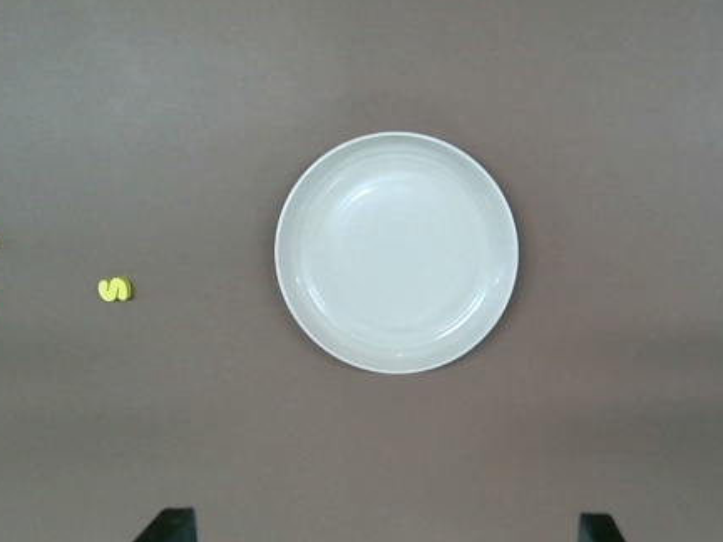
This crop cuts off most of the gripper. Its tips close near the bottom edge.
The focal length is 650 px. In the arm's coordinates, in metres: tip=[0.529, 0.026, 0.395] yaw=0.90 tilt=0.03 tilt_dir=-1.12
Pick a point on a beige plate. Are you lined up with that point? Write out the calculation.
Beige plate: at (397, 253)
Going straight down, the gripper lands at: (424, 297)
Error right in the picture ≈ -0.022 m
Error up in the picture ≈ 0.037 m
Picture right, in the arm's axes = (cos(yaw), sin(yaw)) = (cos(0.90), sin(0.90)) = (0.622, 0.783)
Picture up, in the arm's axes = (-sin(yaw), cos(yaw)) = (-0.783, 0.622)
Move = error right · picture right + error up · picture up = -0.022 · (0.622, 0.783) + 0.037 · (-0.783, 0.622) = (-0.043, 0.006) m
Target = tip + move = (0.529, 0.026) + (-0.043, 0.006) = (0.486, 0.032) m
Distance to move = √((-0.043)² + 0.006²) = 0.043 m
Lined up (within 0.02 m)? 0.043 ≥ 0.02, so no
